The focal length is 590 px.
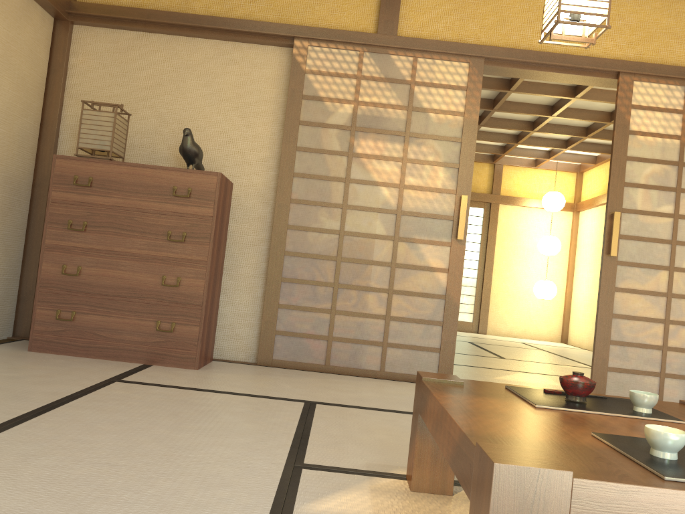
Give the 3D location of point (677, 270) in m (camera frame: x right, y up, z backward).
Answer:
(2.28, -0.09, -4.03)

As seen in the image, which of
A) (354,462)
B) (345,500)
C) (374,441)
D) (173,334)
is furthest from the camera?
(173,334)

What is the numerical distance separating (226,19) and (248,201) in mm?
1278

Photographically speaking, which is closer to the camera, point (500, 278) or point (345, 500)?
point (345, 500)

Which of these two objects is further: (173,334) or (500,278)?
(500,278)

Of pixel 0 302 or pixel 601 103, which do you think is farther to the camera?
pixel 601 103

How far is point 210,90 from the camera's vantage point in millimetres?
4191

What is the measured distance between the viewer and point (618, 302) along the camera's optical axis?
4.03 meters

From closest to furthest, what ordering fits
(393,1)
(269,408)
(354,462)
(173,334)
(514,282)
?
(354,462) < (269,408) < (173,334) < (393,1) < (514,282)

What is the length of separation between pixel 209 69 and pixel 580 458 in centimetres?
379

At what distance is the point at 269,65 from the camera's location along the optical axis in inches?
165

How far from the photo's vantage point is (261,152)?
164 inches

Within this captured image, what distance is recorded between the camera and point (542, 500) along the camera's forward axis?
0.96 metres

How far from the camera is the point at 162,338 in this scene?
3534 millimetres

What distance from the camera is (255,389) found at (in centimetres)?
314

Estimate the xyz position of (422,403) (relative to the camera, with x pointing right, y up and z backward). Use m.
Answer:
(0.24, -0.44, -1.77)

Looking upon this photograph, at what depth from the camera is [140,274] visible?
3550 millimetres

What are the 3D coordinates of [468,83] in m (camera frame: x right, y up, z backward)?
(0.87, 1.19, -4.08)

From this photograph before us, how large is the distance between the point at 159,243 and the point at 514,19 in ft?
9.49

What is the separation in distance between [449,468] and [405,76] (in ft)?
9.71

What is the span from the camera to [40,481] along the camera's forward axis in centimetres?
158

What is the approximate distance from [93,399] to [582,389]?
1962 mm

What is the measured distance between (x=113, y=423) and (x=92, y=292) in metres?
1.54
